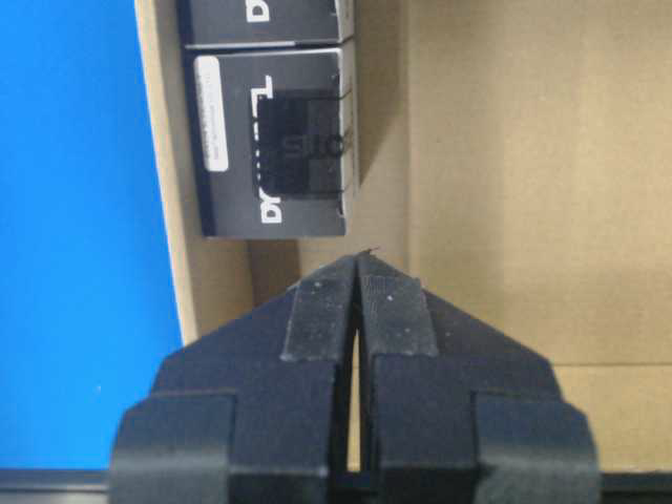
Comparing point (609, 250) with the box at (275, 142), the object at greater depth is point (609, 250).
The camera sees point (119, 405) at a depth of 0.320 metres.
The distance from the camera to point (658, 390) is 0.289 metres.
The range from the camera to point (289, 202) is 0.219 metres.
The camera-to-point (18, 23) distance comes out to 0.259 metres.
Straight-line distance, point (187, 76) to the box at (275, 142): 0.033 metres.
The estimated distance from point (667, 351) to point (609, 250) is 0.053 metres.
